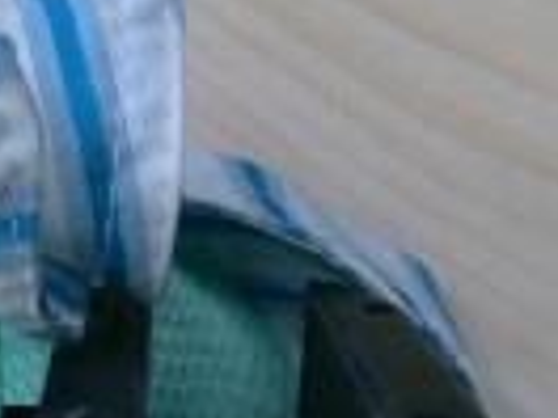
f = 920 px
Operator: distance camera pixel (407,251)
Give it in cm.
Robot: 14.0 centimeters
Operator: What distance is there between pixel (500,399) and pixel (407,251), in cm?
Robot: 2.5 centimeters
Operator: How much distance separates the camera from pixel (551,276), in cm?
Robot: 14.0 centimeters
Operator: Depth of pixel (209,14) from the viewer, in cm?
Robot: 16.7 centimeters
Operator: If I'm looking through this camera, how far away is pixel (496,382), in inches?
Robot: 5.1 inches
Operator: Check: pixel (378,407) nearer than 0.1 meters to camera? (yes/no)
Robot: yes
